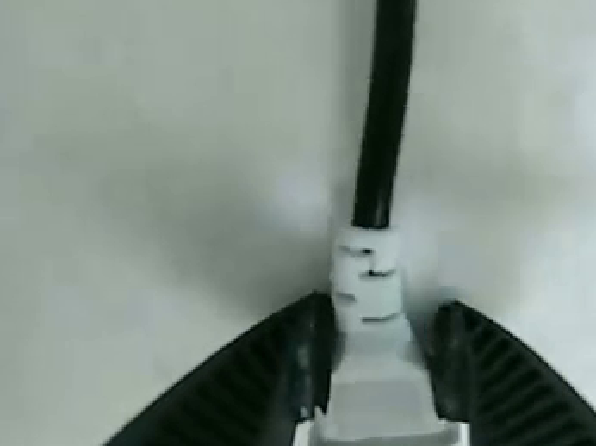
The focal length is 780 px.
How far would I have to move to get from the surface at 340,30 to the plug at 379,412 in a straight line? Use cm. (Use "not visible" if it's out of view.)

6.1 cm

